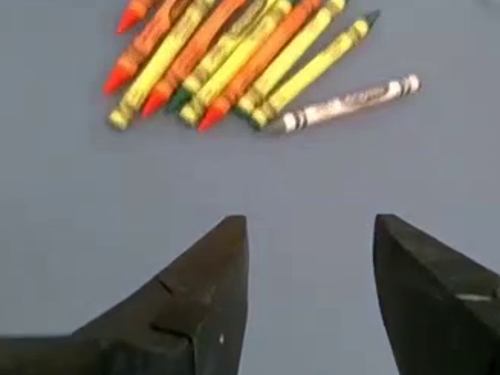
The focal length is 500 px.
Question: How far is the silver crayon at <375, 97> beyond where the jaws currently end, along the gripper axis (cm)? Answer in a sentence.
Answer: The forward offset of the silver crayon at <375, 97> from the gripper's fingertips along the gripper's axis is 15.9 cm.

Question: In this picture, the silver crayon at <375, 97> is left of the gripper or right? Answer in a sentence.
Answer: Aligning the TCP with the silver crayon at <375, 97> requires a shift to the right.

